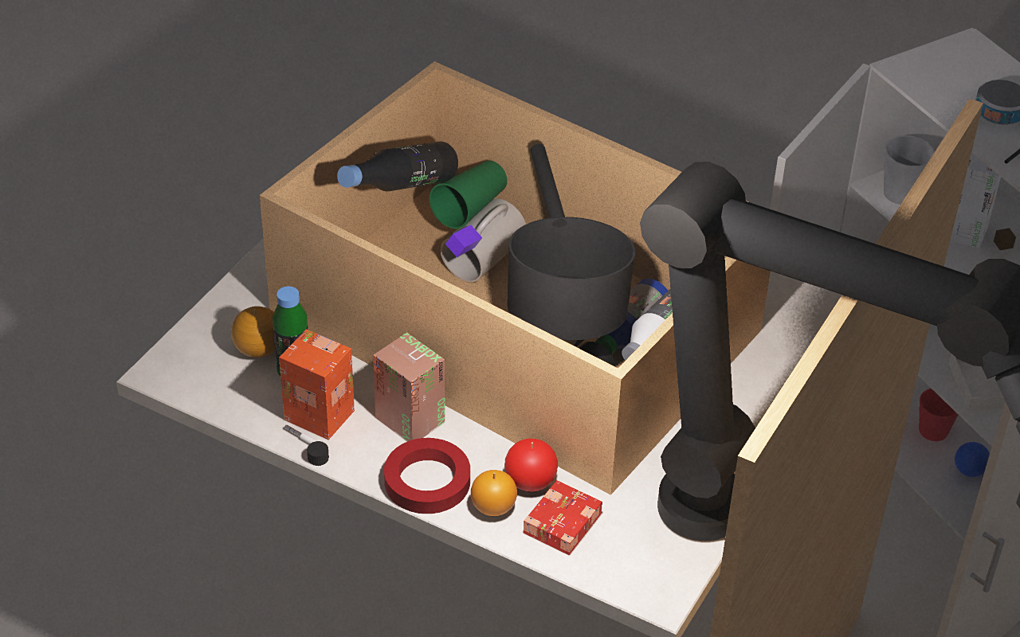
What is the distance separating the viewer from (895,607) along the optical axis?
3352 mm

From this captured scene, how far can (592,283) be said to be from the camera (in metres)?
2.464

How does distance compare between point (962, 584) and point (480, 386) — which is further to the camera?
point (962, 584)

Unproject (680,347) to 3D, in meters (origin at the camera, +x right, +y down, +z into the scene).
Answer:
(0.208, 0.035, 2.294)

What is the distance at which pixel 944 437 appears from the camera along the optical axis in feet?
11.943

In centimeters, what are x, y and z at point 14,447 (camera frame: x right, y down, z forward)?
(-94.2, 24.5, 358.6)

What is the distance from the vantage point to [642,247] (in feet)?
9.157

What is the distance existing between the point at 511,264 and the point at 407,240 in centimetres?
40.8

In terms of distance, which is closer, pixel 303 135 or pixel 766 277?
pixel 766 277

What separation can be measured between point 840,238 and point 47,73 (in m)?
2.761

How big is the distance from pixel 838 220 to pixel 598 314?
1.079m

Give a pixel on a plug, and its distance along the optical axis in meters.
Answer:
(300, 435), 2.575 meters

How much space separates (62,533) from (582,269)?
130.0 centimetres

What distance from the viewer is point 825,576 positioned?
9.260ft

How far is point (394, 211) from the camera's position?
9.586ft

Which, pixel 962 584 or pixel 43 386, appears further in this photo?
pixel 43 386

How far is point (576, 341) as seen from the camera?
2.602 meters

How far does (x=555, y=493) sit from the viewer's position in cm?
248.5
